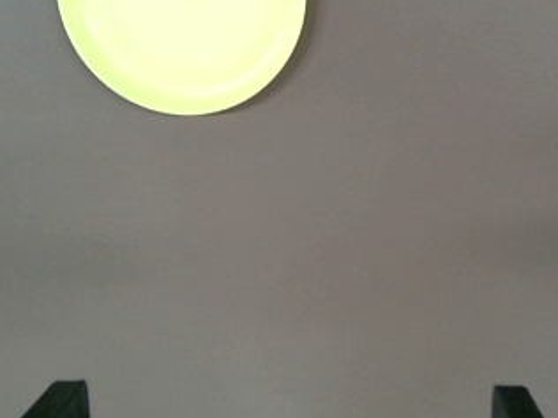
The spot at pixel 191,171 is 0 mm above the table.
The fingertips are 388 mm off the table.
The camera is 530 mm above the table.
